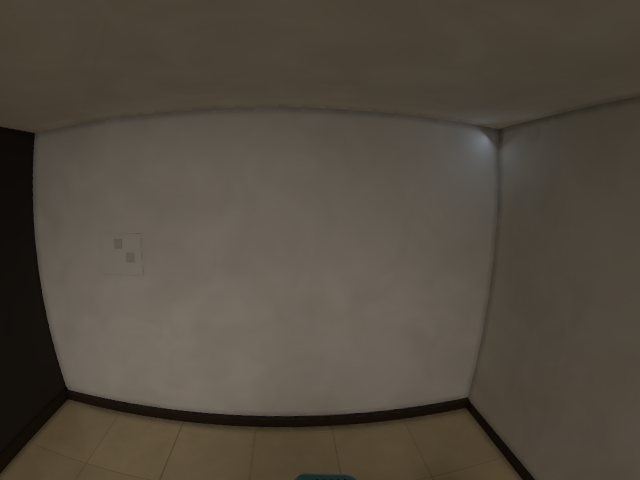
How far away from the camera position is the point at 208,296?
1705 mm

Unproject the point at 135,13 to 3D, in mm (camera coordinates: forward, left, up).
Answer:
(553, 455, 559)

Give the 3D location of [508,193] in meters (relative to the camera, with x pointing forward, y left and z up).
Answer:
(1.663, -1.126, 0.278)

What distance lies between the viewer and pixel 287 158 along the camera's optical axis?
1635 millimetres

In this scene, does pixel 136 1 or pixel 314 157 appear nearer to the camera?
pixel 136 1

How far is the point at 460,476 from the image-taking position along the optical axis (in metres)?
1.317

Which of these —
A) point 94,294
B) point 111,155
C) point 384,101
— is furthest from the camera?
point 94,294

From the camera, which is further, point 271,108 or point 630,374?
point 271,108

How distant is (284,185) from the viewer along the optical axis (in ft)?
5.429

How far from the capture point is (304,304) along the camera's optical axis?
1.760 metres

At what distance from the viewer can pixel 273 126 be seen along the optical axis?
1603 millimetres

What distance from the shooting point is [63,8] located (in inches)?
16.91

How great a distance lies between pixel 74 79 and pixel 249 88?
29.54 inches

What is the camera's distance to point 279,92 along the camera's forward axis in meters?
1.331

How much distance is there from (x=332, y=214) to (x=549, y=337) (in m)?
1.331

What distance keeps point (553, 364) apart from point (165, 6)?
2.038m

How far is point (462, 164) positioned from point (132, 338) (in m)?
2.286

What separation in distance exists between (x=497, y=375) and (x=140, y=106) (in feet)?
8.449

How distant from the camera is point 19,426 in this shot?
1103 millimetres

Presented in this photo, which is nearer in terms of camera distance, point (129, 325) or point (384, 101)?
point (384, 101)

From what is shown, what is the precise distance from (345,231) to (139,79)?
125.3 cm

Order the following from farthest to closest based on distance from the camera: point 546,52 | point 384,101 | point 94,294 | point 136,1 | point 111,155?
point 94,294
point 111,155
point 384,101
point 546,52
point 136,1

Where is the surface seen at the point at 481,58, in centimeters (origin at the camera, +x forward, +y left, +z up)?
(81.2, -51.5, 57.9)
